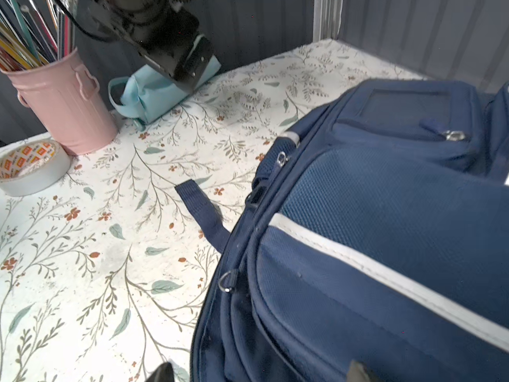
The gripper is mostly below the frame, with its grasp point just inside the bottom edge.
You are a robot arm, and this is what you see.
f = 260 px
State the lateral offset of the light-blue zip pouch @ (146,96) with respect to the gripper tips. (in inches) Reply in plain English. The side-to-side move that centers the gripper on the light-blue zip pouch @ (146,96) is 7.1 inches left.
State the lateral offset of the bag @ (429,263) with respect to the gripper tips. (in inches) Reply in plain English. The side-to-side move that centers the gripper on the bag @ (429,263) is 3.7 inches right.
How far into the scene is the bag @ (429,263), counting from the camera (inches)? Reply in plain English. The image puts the bag @ (429,263) at a depth of 5.8 inches.
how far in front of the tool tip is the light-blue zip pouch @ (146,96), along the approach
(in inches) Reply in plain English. The along-axis distance from the fingertips to the light-blue zip pouch @ (146,96) works out to 15.5 inches.
